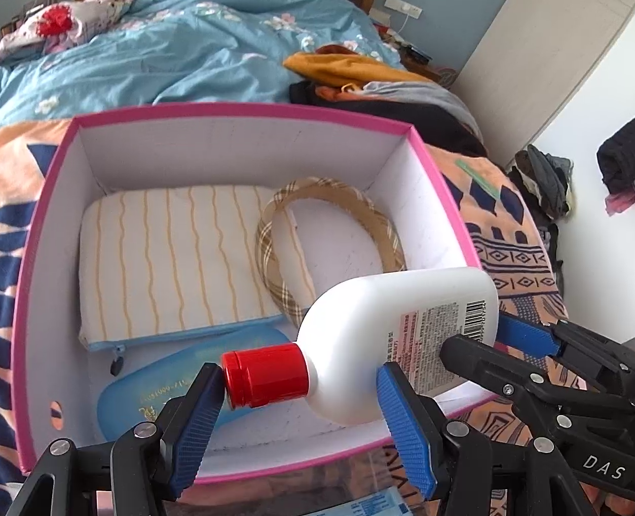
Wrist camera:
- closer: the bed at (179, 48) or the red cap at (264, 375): The red cap
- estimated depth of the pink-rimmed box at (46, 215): 14.0 cm
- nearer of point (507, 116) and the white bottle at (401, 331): The white bottle at (401, 331)
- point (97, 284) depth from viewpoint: 18.6 cm
